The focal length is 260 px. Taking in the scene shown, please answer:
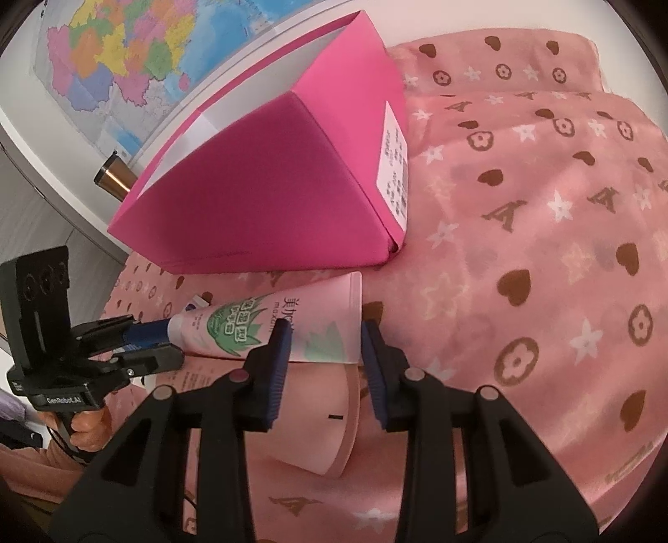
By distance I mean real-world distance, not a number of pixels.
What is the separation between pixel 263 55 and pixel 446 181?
0.309 metres

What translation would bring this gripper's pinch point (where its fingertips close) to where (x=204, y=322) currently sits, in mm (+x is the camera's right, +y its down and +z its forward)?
(-78, 2, 21)

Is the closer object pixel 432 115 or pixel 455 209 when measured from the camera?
pixel 455 209

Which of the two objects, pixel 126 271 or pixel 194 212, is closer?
pixel 194 212

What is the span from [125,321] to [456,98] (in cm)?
38.3

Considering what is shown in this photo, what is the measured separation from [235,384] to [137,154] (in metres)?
0.715

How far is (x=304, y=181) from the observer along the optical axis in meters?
0.095

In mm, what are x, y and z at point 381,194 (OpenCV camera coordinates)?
(27, -31, 113)

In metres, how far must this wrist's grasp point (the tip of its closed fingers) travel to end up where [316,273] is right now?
0.047

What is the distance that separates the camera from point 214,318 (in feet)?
0.487

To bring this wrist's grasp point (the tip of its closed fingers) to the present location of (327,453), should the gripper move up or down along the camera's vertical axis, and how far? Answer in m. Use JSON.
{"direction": "down", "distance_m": 0.049}

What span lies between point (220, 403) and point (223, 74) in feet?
1.397

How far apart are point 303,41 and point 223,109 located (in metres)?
0.164

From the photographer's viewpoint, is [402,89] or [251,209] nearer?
[251,209]

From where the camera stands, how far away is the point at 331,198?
0.333ft

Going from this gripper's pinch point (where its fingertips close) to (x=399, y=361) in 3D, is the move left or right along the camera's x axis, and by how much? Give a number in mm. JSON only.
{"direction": "right", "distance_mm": 26}

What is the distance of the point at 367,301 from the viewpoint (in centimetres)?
13.3

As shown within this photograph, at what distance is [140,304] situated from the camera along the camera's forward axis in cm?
30.4

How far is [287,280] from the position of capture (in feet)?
0.577

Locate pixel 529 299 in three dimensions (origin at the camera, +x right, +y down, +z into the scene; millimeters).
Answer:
(93, 17, 88)

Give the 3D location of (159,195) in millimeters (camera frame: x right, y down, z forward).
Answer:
(-95, -39, 124)

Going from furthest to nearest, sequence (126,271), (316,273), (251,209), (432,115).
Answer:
(126,271)
(432,115)
(316,273)
(251,209)

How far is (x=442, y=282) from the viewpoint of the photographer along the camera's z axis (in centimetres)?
11.5

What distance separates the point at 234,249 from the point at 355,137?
0.366ft

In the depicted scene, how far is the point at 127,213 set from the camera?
15.6 centimetres

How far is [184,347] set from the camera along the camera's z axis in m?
0.156

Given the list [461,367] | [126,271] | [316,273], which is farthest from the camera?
[126,271]
